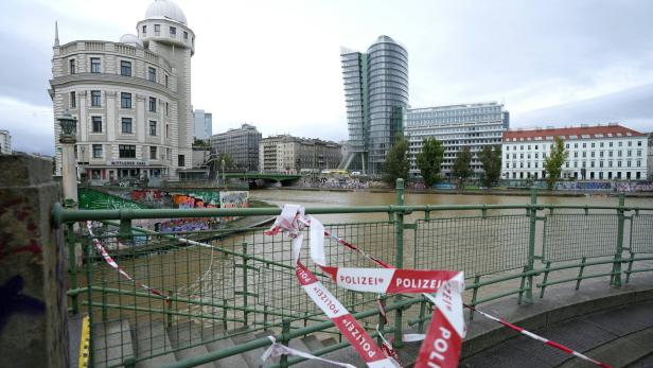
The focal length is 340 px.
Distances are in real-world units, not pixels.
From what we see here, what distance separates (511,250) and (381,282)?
9.29ft

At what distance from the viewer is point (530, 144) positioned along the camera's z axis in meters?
78.8

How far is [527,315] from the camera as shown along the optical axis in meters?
3.63

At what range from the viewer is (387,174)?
66188 mm

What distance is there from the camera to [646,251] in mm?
4945

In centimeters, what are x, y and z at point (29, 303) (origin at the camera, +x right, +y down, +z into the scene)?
(-103, 41, 117)

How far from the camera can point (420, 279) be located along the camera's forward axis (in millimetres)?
1663

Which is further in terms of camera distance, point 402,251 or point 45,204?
point 402,251

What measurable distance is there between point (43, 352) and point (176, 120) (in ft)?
161

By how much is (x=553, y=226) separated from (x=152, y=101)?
146 ft

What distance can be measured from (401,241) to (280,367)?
4.33 feet

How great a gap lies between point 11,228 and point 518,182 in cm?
7741

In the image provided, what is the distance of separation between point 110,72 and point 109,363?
4267cm

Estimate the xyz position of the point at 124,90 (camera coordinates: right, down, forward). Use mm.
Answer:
(-22487, -10388, 37812)

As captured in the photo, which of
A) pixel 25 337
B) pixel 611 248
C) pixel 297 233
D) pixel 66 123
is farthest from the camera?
pixel 66 123

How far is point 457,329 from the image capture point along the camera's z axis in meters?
1.38

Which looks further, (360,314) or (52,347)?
(360,314)

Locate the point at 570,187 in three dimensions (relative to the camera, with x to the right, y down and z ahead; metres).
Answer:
(40.48, 0.53, 56.25)

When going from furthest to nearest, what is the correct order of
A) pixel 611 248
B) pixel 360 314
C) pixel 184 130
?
pixel 184 130 → pixel 611 248 → pixel 360 314

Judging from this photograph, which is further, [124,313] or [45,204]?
[124,313]

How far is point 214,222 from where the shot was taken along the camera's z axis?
55.6 feet

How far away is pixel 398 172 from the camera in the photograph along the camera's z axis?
64188mm

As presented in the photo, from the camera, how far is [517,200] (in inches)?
1681
